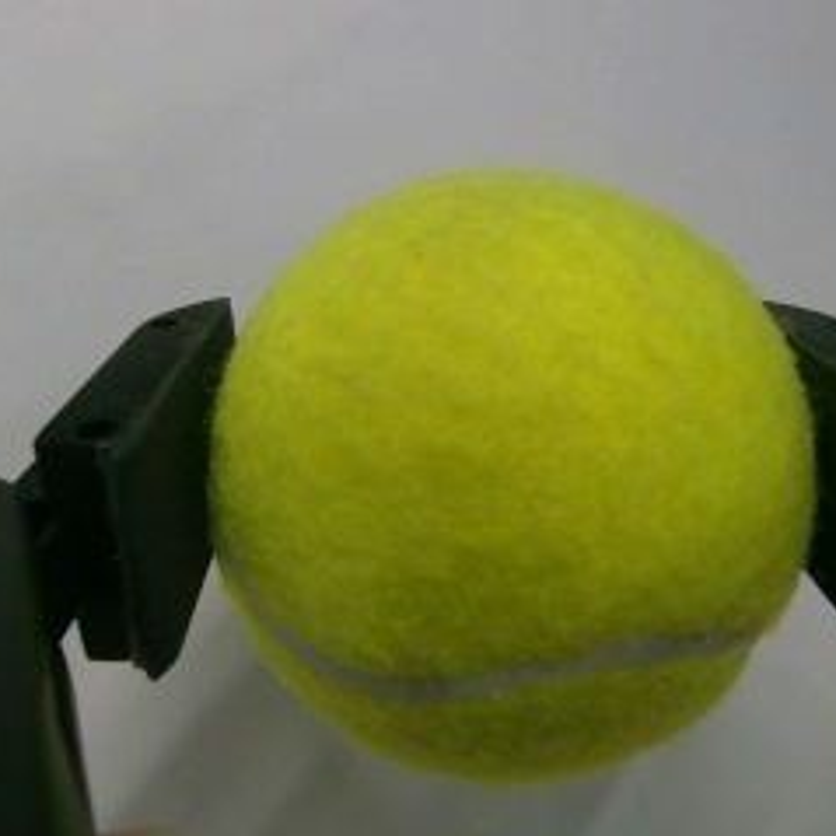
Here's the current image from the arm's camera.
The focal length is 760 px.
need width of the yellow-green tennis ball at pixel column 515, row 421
6.7cm.
